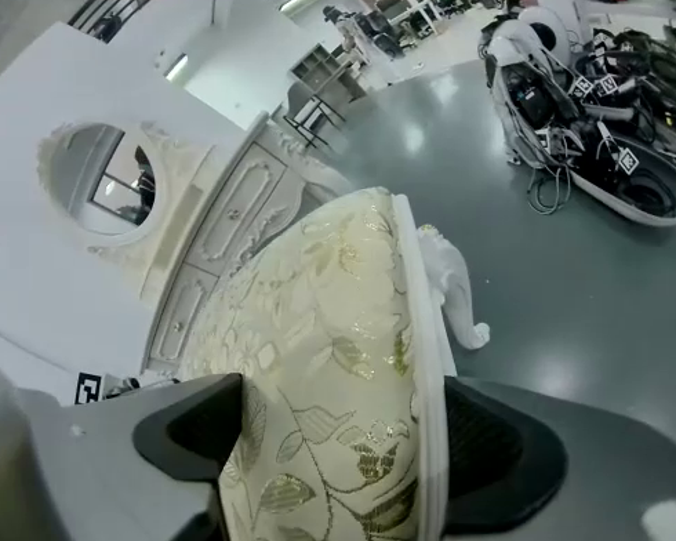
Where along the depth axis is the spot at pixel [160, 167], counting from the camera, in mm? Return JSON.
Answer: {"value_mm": 658}
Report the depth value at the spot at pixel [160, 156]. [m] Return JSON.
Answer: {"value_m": 0.641}
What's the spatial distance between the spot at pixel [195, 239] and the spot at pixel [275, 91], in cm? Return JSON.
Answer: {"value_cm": 348.7}
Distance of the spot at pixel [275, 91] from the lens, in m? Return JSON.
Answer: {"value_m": 2.654}
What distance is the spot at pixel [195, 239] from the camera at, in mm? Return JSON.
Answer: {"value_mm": 529}
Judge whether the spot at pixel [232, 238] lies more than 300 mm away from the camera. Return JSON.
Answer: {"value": true}
